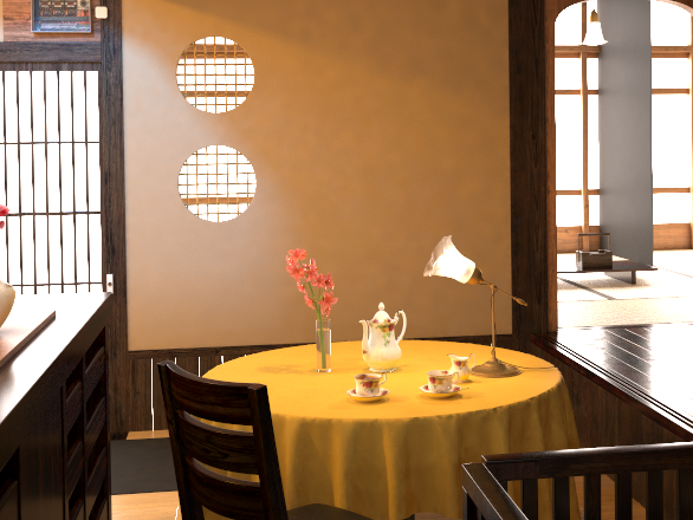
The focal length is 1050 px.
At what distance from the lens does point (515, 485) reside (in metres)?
3.41

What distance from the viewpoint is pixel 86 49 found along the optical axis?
18.4ft

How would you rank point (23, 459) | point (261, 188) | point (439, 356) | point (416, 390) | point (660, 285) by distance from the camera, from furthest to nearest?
point (660, 285) > point (261, 188) > point (439, 356) > point (416, 390) > point (23, 459)

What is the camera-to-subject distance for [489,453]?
334cm

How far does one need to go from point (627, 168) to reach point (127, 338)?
5508 millimetres

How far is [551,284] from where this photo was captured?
6.03 meters

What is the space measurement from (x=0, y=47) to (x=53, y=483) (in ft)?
10.8

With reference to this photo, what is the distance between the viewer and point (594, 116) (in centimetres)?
1460

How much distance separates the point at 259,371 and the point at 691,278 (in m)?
5.29

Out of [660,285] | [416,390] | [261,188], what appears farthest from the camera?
[660,285]

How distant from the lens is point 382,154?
5.84 m

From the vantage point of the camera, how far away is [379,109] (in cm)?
582

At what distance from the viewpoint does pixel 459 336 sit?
19.7ft

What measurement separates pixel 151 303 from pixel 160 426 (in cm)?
67

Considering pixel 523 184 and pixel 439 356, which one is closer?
pixel 439 356

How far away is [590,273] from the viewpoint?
8708 mm

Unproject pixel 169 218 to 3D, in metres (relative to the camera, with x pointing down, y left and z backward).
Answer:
(-0.23, 0.96, -5.76)

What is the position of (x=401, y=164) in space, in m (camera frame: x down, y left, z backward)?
(-0.53, -0.31, -5.86)

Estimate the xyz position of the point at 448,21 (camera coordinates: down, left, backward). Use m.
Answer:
(-1.34, -0.58, -5.80)

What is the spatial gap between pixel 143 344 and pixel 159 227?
64cm

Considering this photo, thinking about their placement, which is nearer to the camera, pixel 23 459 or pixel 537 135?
pixel 23 459

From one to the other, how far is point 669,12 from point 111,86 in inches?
439

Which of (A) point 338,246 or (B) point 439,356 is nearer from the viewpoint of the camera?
(B) point 439,356
